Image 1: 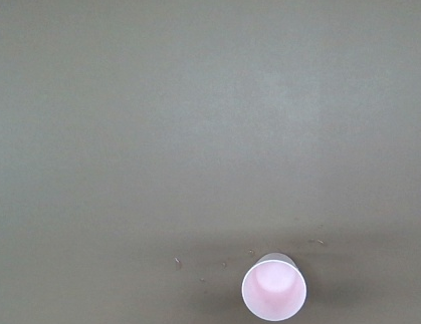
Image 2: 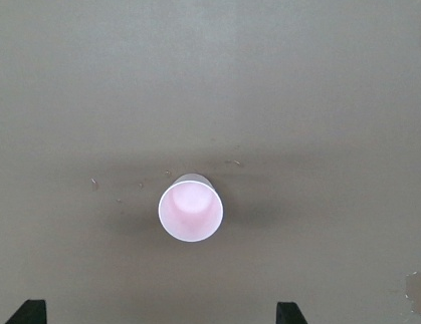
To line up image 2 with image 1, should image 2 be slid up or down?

down

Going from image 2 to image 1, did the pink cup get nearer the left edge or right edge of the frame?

right edge

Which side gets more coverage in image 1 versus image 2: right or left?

left

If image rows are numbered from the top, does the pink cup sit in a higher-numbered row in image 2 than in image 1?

no

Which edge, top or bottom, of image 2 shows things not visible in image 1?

bottom

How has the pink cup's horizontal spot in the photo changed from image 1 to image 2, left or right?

left

